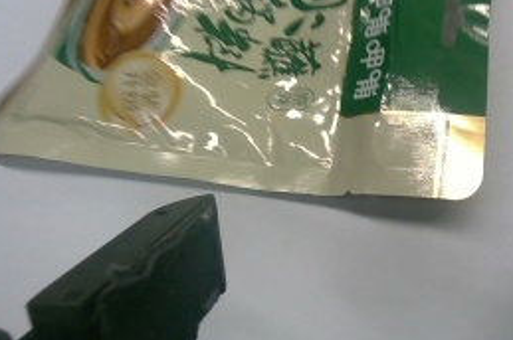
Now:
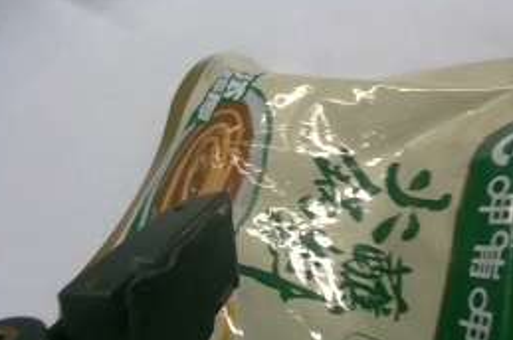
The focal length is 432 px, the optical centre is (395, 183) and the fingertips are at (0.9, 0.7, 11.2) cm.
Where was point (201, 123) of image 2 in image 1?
out of view
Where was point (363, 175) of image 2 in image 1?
out of view
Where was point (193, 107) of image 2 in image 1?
out of view
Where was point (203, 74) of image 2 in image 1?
out of view
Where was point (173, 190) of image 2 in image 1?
[105, 6]
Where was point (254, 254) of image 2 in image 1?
[193, 42]
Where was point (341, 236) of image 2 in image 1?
[260, 32]
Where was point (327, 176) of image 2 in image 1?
out of view
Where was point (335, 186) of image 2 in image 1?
[251, 1]
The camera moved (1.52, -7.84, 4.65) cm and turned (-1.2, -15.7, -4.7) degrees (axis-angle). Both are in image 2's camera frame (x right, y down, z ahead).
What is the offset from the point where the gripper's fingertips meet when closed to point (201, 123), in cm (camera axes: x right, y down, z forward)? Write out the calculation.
Same point in image 1: out of view, so can't triangulate
Estimated depth ~ 14.3 cm
Right of the camera = (x - centre x) * depth / focal length = (201 - 395) * 14.3 / 432 = -6.4 cm
Down from the camera = (y - centre y) * depth / focal length = (123 - 183) * 14.3 / 432 = -2.0 cm
Offset = (right, down, depth) - fingertips = (-6.4, -2.0, 14.3) - (0.9, 0.7, 11.2) = (-7.3, -2.7, 3.1) cm
Between the fingers? no
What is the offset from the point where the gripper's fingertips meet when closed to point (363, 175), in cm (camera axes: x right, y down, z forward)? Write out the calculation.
Same point in image 1: out of view, so can't triangulate
Estimated depth ~ 12.5 cm
Right of the camera = (x - centre x) * depth / focal length = (363 - 395) * 12.5 / 432 = -0.9 cm
Down from the camera = (y - centre y) * depth / focal length = (175 - 183) * 12.5 / 432 = -0.2 cm
Offset = (right, down, depth) - fingertips = (-0.9, -0.2, 12.5) - (0.9, 0.7, 11.2) = (-1.8, -0.9, 1.3) cm
Between the fingers? maybe
